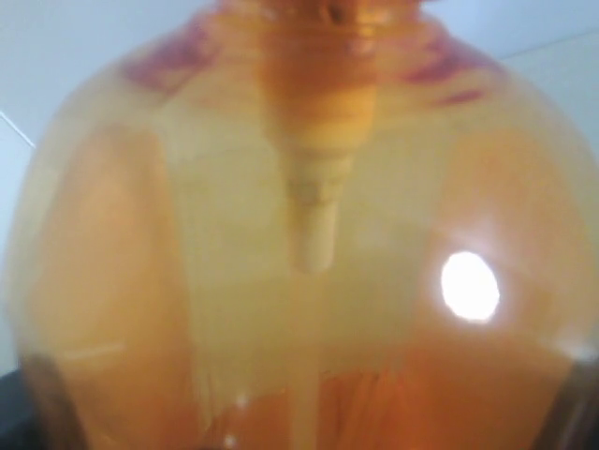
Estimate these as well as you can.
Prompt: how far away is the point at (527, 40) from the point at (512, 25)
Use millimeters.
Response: About 21 mm apart.

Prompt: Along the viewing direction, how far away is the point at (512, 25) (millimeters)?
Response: The depth is 408 mm.

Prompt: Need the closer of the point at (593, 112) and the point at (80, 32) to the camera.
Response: The point at (593, 112) is closest.

